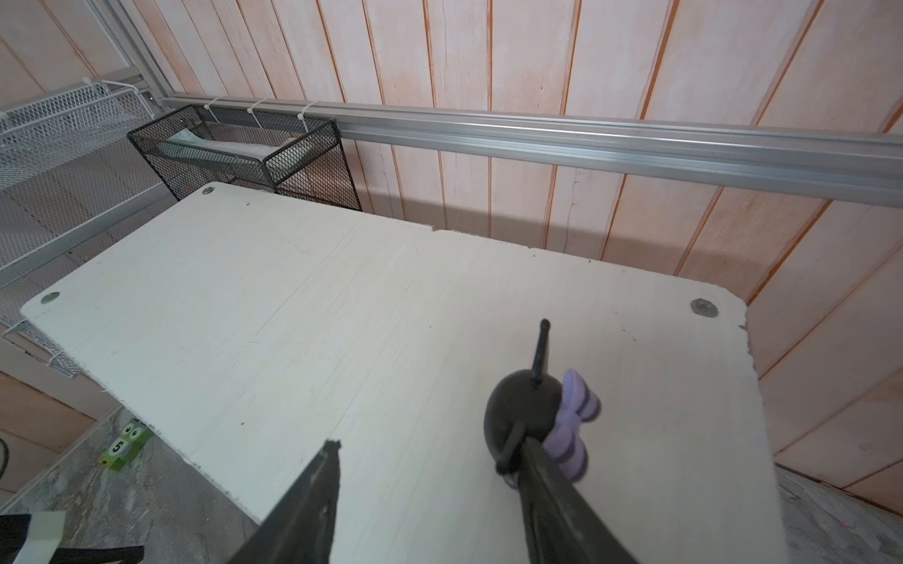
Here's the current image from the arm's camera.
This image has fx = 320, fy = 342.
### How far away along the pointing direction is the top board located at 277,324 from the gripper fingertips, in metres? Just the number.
0.117

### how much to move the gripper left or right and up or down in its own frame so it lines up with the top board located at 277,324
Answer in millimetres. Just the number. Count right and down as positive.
[-108, 35]

